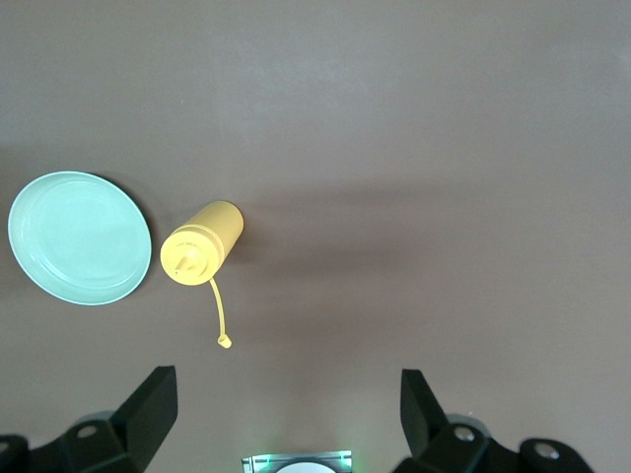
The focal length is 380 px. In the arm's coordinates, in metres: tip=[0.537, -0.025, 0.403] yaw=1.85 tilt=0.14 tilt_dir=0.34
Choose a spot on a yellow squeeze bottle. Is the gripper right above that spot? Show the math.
Yellow squeeze bottle: at (193, 253)
Spot straight below the gripper: (304, 208)
Offset right in the picture ≈ -0.113 m
Offset up in the picture ≈ -0.014 m
Picture right, in the arm's axes = (cos(yaw), sin(yaw)) = (cos(1.85), sin(1.85)) = (-0.276, 0.961)
Picture up, in the arm's axes = (-sin(yaw), cos(yaw)) = (-0.961, -0.276)
Move = offset right * picture right + offset up * picture up = -0.113 * (-0.276, 0.961) + (-0.014) * (-0.961, -0.276) = (0.045, -0.105) m
Goal = tip + move = (0.537, -0.025) + (0.045, -0.105) = (0.582, -0.130) m
Distance to move = sqrt(0.045^2 + (-0.105)^2) = 0.114 m
Lined up (within 0.02 m)? 0.114 >= 0.02, so no
